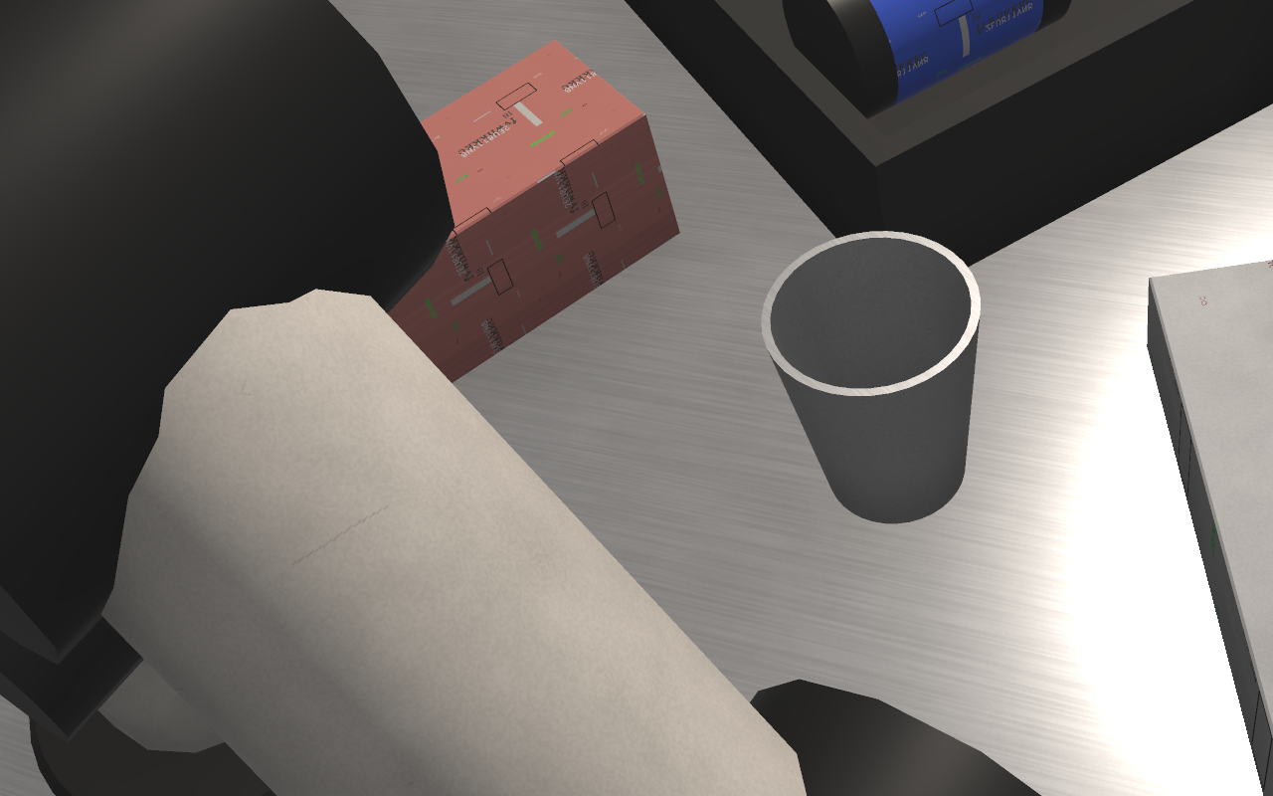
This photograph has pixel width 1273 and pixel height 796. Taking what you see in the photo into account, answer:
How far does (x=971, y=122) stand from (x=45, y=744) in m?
0.390

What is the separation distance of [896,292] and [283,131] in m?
0.307

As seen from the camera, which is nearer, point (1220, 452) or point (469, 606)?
point (469, 606)

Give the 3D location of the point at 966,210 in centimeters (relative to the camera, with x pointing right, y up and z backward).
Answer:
(12.5, 7.1, -61.8)

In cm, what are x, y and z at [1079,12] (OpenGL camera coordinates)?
(19.5, 17.0, -71.5)

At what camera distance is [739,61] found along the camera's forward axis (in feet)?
2.199

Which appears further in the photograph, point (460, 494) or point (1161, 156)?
point (1161, 156)

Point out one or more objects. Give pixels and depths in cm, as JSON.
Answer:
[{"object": "cup", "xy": [873, 340], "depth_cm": 57.5}]

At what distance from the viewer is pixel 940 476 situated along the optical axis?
55.5 centimetres

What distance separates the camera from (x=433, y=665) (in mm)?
289

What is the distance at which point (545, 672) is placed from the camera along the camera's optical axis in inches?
11.64

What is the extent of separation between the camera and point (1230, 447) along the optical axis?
0.517 m

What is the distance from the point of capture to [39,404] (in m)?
0.267

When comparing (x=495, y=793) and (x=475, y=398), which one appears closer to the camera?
(x=495, y=793)

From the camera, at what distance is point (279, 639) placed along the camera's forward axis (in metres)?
0.288

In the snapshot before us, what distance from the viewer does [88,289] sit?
271mm

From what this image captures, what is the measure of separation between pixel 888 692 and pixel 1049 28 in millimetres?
330

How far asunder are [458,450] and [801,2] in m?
0.427
